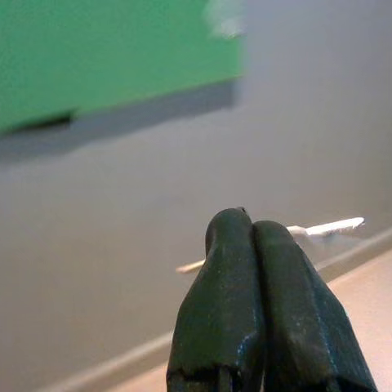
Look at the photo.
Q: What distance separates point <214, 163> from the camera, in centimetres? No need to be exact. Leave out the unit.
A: 54
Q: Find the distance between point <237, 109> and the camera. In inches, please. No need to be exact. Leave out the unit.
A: 19
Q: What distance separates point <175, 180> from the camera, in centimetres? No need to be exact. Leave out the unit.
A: 53
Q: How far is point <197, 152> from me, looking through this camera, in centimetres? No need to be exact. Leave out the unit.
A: 52
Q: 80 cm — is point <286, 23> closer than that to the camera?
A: yes
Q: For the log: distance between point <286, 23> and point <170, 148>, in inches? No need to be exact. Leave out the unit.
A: 9
